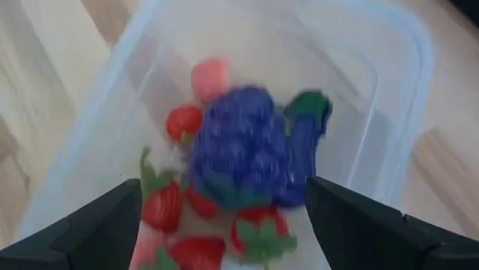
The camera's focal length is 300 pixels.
Work out how the tool tip must move in its own frame to touch the red strawberry at (196,252). Reply in plain English.
Answer:
To touch the red strawberry at (196,252), the robot must shift its gripper 1.0 cm left, 6.0 cm down and 3.5 cm forward.
